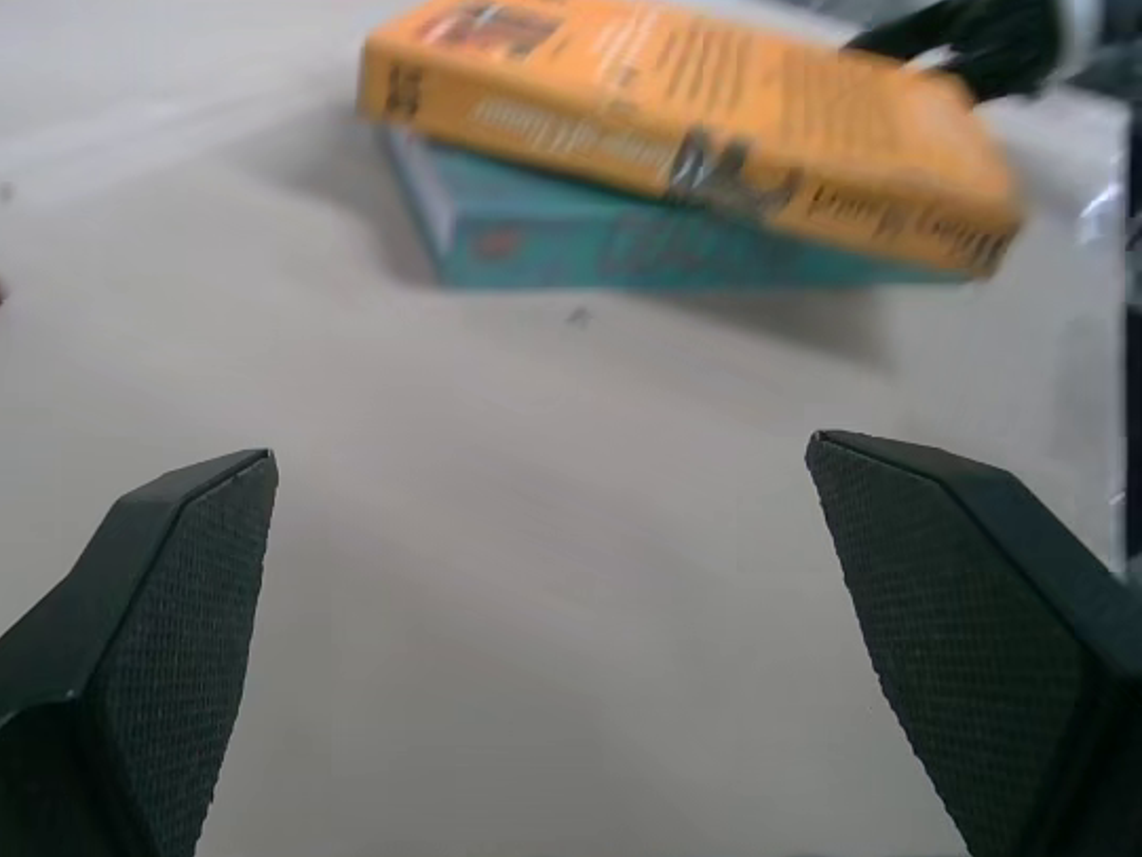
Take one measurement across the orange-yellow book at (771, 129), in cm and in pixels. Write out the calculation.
Real size ≈ 21.4 cm
Endpoints: (380, 27), (1017, 194)
Apparent size = √((1017 - 380)² + (194 - 27)²) = 659 px
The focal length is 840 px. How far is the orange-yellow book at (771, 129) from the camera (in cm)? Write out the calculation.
Depth = focal length · real size / apparent size = 840 · 21.4 / 659 = 27.3 cm
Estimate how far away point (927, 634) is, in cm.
7.7
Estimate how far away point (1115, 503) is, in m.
0.250
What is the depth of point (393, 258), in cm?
28.0
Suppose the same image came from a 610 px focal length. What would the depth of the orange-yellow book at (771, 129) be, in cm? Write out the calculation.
Depth = focal length · real size / apparent size = 610 · 21.4 / 659 = 19.8 cm
